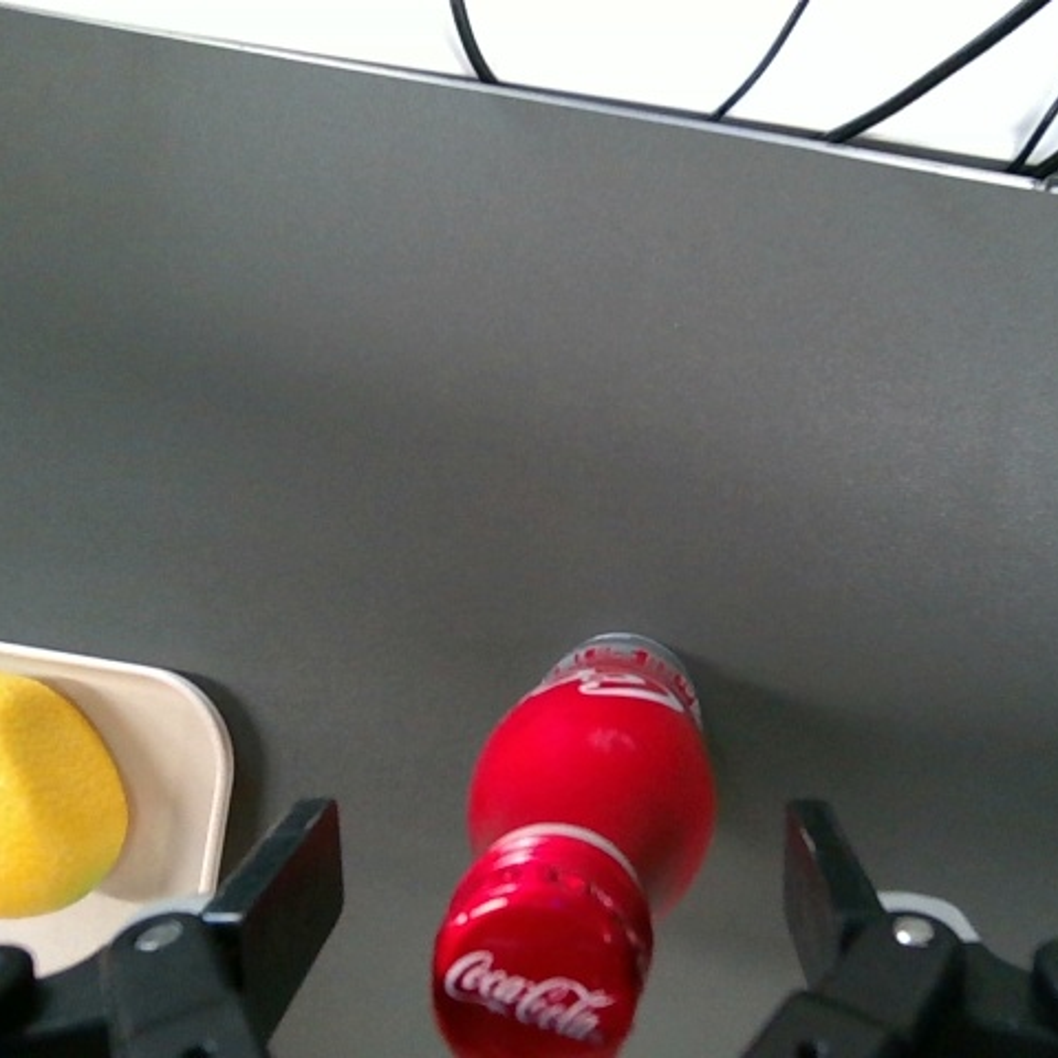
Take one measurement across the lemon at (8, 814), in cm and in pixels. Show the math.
Physical size ~ 7.3 cm
Edges: (8, 673), (8, 915)
Apparent size = 915 - 673 = 242 px
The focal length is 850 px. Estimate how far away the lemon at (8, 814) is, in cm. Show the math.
Depth = focal length * physical size / apparent size = 850 * 7.3 / 242 = 25.6 cm
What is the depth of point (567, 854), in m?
0.112
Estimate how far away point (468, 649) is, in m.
0.288
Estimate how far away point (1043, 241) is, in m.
0.280
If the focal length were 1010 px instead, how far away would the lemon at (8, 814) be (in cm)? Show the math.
Depth = focal length * physical size / apparent size = 1010 * 7.3 / 242 = 30.5 cm
